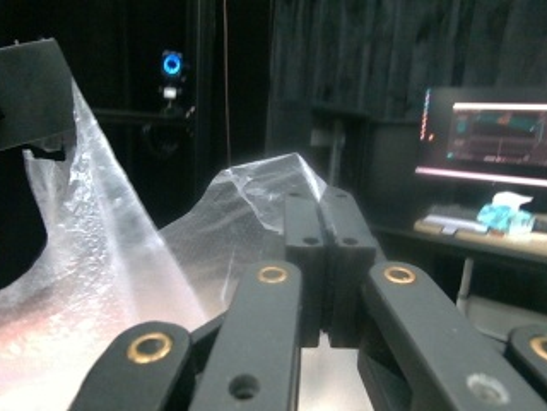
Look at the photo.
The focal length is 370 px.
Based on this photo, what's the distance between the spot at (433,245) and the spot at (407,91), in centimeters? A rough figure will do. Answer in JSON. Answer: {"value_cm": 116}
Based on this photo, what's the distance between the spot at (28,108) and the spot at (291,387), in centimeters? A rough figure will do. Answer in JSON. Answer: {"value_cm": 10}
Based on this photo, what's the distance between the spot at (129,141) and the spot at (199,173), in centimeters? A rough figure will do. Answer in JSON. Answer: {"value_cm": 30}
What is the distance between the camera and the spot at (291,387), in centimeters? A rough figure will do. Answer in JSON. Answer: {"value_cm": 5}
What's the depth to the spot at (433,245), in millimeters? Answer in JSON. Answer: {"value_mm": 1013}
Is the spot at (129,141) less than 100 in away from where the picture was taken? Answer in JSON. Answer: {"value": true}
